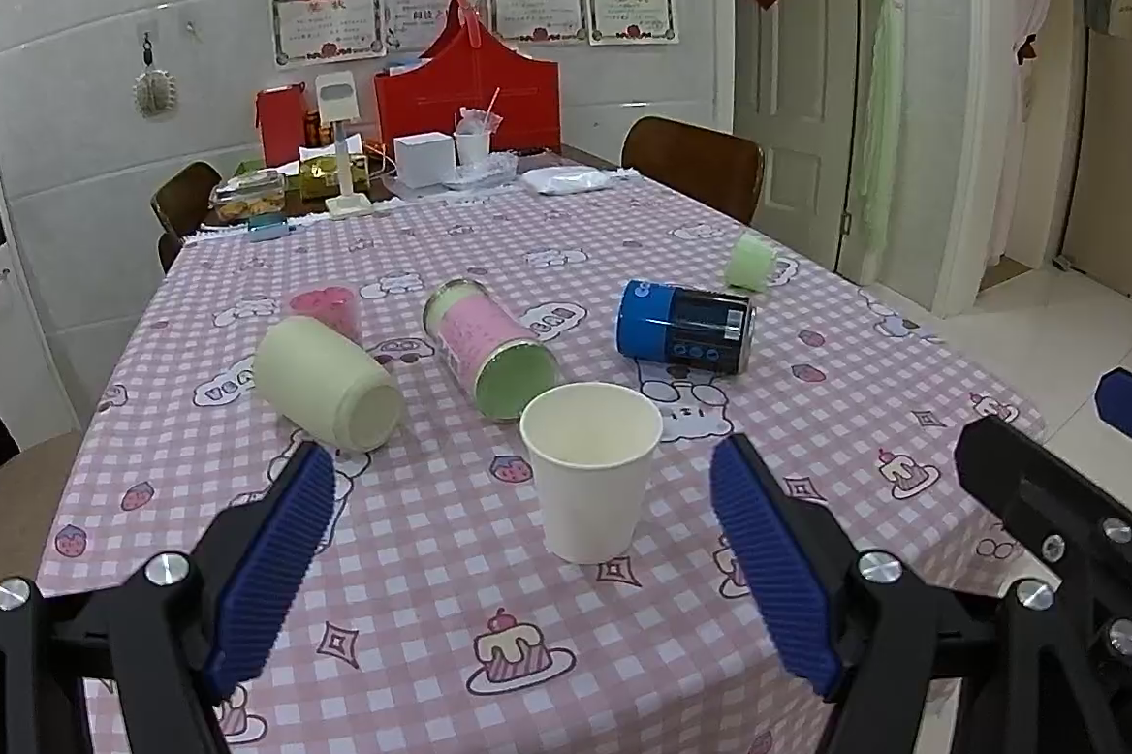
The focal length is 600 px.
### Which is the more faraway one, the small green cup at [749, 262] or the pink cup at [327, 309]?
The small green cup

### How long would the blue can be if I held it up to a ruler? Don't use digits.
Four inches

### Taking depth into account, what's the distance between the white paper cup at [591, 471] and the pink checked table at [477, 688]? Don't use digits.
Five inches

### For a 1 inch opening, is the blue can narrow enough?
No

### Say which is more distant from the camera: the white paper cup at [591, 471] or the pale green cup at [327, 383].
The pale green cup

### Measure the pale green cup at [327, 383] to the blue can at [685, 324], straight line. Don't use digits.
Eleven inches

